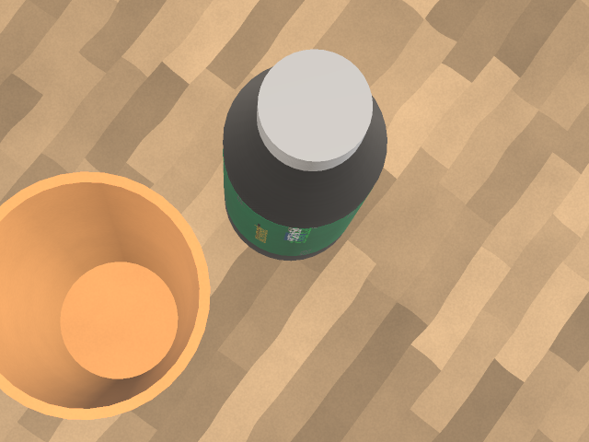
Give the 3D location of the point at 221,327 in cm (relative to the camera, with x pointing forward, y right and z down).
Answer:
(44.0, -2.7, 3.9)

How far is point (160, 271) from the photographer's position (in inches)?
16.74

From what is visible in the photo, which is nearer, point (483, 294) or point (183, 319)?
point (183, 319)

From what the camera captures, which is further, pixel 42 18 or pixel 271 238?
pixel 42 18

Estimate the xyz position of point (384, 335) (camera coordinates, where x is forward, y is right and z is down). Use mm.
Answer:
(443, 33, 42)

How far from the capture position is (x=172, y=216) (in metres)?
0.34

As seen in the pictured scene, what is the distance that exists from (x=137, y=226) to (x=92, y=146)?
79mm

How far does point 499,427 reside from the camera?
1.444ft

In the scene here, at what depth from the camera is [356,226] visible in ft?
1.47

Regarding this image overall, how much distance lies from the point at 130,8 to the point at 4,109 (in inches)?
2.38

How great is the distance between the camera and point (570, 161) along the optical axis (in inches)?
17.99

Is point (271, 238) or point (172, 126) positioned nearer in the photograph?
point (271, 238)

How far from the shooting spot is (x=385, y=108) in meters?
0.46

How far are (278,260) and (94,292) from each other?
0.07 metres

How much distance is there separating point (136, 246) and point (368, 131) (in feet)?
0.35

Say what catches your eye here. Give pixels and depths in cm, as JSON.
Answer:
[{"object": "cup", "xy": [97, 296], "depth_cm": 43.6}]

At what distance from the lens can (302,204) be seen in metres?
0.34

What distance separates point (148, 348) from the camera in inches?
17.08
